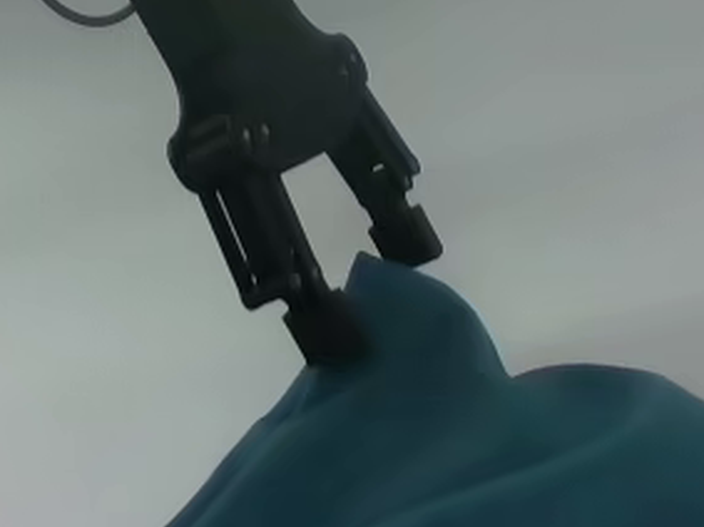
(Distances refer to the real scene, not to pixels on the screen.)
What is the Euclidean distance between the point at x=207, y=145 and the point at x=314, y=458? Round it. They're about 9 cm apart.
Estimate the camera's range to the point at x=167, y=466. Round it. Roughly 49 cm from the viewpoint.
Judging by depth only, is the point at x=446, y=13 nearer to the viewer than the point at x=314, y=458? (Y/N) N
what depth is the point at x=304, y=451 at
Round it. Depth: 43 cm.
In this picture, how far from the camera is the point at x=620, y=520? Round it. 40 cm.
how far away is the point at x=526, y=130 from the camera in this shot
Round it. 63 cm from the camera.
